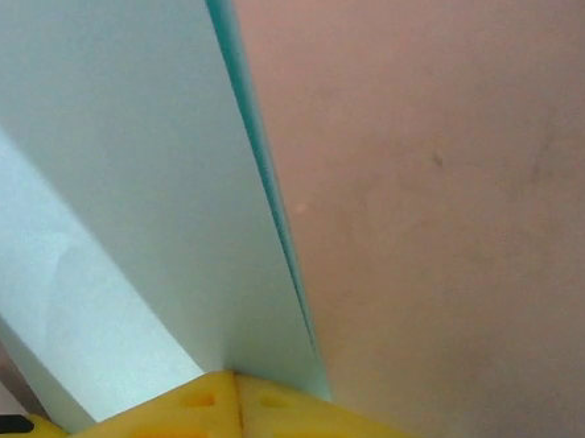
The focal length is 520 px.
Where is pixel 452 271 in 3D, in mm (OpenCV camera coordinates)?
(16, 5, 53)

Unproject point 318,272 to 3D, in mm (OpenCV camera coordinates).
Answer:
(3, 6, 62)

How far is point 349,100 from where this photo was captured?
1.92 inches

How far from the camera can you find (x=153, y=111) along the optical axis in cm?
6.4

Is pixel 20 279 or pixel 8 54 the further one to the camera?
pixel 20 279

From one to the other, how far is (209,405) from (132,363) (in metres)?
0.030

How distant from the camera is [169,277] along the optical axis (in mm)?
80

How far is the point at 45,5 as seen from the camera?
0.064m

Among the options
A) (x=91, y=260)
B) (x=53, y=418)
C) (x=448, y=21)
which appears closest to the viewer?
(x=448, y=21)

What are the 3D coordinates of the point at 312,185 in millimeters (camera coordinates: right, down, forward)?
(2, -4, 56)

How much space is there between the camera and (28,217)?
9.1 centimetres

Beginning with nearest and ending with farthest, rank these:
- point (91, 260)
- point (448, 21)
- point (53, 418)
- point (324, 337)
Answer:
1. point (448, 21)
2. point (324, 337)
3. point (91, 260)
4. point (53, 418)

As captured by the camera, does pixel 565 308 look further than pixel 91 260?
No

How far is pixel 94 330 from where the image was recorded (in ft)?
0.333

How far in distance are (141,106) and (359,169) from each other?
0.030m

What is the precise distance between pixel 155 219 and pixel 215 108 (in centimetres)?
2.3

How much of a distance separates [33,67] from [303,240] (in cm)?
4.6

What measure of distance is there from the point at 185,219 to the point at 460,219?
37 millimetres

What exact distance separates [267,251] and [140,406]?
0.031 meters

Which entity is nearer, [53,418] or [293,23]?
[293,23]

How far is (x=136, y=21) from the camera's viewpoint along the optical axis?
58mm

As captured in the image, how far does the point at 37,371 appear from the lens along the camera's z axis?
0.131 metres

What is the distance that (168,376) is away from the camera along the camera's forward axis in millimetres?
96
